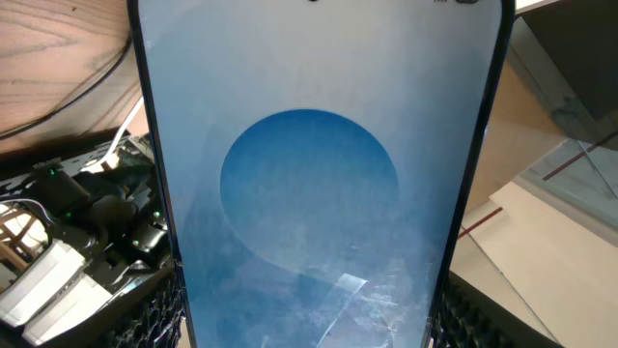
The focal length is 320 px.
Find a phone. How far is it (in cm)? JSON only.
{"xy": [319, 98], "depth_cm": 7.0}
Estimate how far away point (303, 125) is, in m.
0.073
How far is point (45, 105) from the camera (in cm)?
36.6
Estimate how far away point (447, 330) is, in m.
0.084
